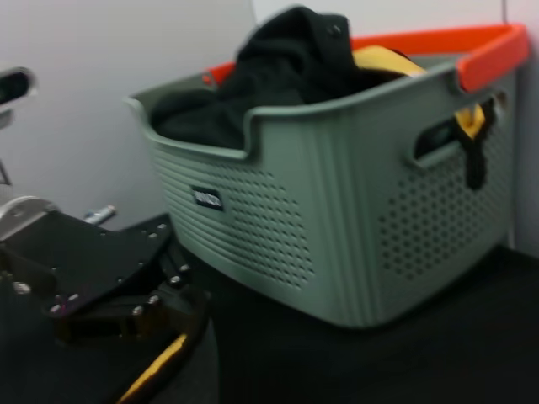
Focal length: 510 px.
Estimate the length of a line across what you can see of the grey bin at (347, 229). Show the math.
True size ≈ 35.4 cm
Edge pixels: (168, 210), (513, 182)
Size in the image = √((513 − 168)² + (210 − 182)²) = 346 px
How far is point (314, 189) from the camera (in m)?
0.351
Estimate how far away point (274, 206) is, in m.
0.389
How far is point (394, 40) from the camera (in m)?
0.544
